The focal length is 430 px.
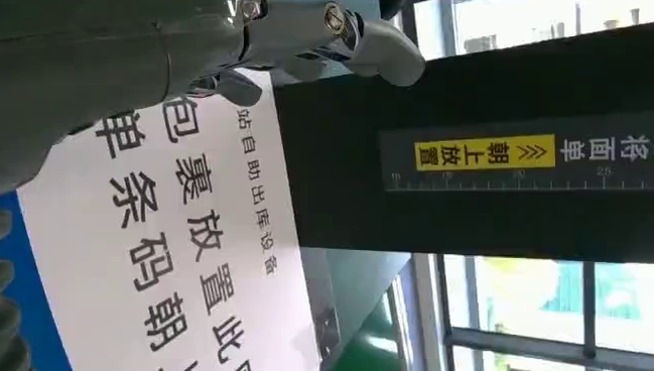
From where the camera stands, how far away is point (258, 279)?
13.01 inches

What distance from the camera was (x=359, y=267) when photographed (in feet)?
1.769

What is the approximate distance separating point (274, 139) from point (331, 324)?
0.668 ft

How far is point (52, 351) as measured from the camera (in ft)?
0.613

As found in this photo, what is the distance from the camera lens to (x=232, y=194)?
30.6cm

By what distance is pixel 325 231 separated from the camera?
1.215ft

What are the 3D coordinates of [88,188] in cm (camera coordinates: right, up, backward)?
(-11.7, -0.1, -20.7)

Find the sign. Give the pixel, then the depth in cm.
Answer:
[184,272], 26.2 cm

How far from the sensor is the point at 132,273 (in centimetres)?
22.8

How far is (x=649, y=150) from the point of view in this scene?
244 millimetres

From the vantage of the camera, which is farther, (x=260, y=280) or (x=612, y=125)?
(x=260, y=280)

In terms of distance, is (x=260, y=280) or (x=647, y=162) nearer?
(x=647, y=162)

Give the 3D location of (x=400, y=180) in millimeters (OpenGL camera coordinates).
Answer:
(55, 3, -325)

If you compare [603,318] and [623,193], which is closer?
[623,193]

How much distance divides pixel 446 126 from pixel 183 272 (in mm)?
196

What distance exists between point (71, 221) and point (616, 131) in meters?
0.294

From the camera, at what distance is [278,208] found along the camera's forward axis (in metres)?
0.360
